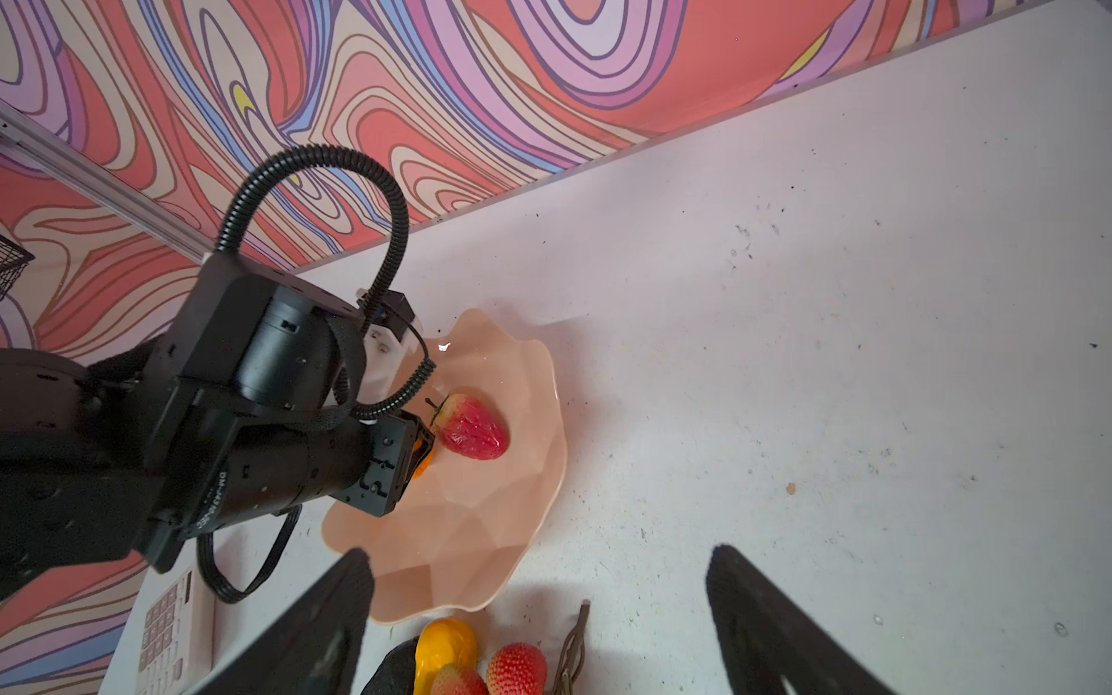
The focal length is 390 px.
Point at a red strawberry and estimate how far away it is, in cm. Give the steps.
Position in the image: (515, 672)
Edges: (487, 668), (547, 668)
Span in the image = 547 - 487 = 60 px
Physical span ≈ 3.8 cm
Distance from the camera = focal length * physical span / span in the image = 390 * 3.8 / 60 = 24.7 cm
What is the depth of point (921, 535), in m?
0.241
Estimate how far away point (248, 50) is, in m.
0.459
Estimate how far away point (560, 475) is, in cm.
28.1
